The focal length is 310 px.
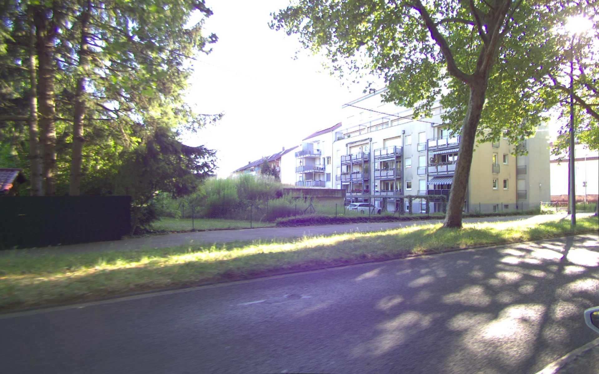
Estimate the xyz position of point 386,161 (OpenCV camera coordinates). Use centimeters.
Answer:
(1174, -368, 4270)

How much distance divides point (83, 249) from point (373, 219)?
14141 millimetres

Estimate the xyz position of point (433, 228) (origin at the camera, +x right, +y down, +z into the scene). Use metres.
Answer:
(4.72, 1.35, 10.99)

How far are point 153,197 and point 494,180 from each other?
114 ft

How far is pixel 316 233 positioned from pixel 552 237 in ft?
25.8

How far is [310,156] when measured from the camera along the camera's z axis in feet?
190

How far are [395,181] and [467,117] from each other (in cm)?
3372

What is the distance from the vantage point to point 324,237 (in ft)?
30.8

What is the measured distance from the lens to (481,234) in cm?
986

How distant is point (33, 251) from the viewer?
8.50 m

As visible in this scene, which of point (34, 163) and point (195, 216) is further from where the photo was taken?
point (195, 216)

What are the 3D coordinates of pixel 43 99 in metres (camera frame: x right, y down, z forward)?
(-10.08, -3.35, 11.98)

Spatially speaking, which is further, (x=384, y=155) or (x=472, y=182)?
(x=384, y=155)

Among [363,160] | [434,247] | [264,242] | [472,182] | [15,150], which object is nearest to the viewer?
[434,247]

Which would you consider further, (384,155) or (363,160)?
(363,160)

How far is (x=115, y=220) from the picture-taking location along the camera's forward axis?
459 inches

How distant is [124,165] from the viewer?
11.8 m

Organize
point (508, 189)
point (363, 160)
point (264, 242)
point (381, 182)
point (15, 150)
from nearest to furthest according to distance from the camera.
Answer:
point (264, 242) → point (15, 150) → point (508, 189) → point (381, 182) → point (363, 160)

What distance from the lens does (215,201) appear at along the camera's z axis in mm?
18811

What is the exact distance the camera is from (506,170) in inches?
1375

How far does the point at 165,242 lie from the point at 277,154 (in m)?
63.3

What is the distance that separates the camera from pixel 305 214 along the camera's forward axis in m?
16.2

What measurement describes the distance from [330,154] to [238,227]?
40641 millimetres
